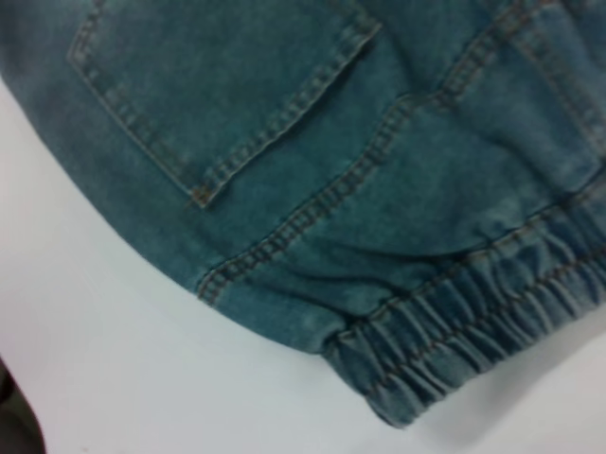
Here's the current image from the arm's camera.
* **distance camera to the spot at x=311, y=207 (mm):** 261
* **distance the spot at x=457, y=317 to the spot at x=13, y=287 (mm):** 213
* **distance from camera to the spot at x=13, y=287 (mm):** 286
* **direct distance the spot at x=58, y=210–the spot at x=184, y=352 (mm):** 98
